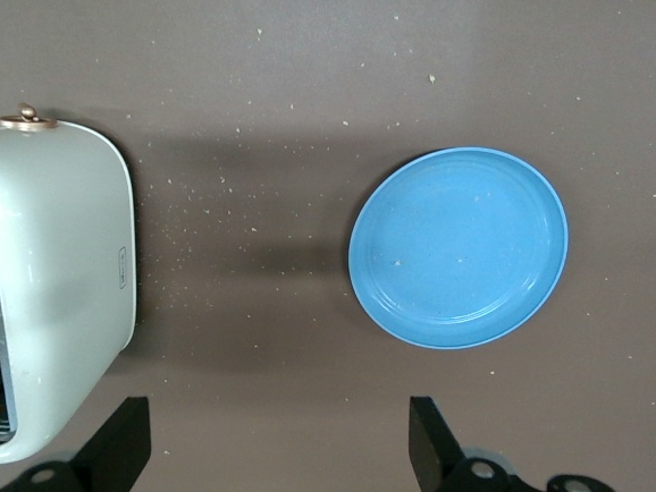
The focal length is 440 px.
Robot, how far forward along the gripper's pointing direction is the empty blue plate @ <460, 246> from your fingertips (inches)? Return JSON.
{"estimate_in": 10.1}
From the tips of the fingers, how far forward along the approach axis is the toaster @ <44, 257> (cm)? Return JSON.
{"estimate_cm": 10.8}
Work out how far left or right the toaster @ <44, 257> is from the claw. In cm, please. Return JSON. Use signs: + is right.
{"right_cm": -15.2}
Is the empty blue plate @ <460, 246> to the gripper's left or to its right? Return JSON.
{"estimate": "right"}
